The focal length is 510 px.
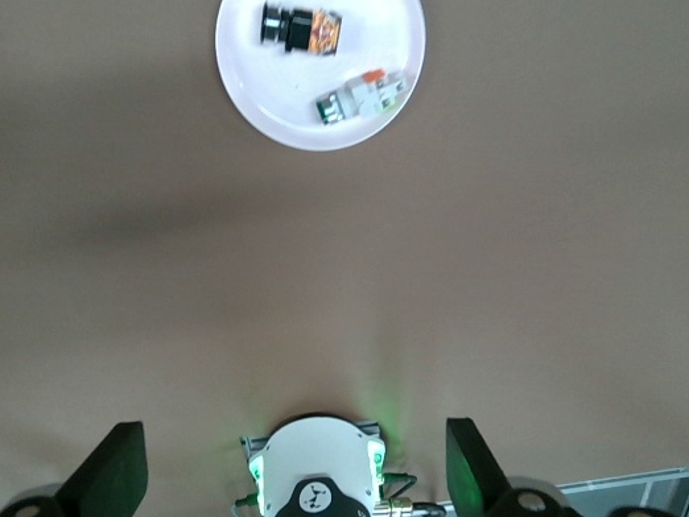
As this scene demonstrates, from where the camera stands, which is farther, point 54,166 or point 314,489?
point 314,489

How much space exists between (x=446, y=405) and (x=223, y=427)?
0.984 feet

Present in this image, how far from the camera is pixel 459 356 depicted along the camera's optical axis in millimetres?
658

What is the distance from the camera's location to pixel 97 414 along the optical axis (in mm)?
644

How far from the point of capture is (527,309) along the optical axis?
63.2 cm

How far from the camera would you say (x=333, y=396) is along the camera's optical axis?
0.669 metres

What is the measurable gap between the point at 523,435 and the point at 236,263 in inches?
19.15

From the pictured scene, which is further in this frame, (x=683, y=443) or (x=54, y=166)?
(x=683, y=443)

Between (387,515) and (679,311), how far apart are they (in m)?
0.481

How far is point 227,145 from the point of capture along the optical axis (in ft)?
1.619

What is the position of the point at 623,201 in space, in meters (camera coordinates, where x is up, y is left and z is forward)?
(0.064, -0.310, 0.572)

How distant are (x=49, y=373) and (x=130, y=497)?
55.7 cm

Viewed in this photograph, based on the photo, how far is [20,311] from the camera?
559 millimetres

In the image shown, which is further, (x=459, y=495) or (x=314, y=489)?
(x=314, y=489)

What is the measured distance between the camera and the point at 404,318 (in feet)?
2.029

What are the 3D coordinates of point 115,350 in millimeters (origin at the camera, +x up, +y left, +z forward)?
(-109, 271, 598)

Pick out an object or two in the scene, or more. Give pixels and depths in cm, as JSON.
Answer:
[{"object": "switch", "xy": [301, 29], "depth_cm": 42.5}]

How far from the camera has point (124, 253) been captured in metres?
0.537
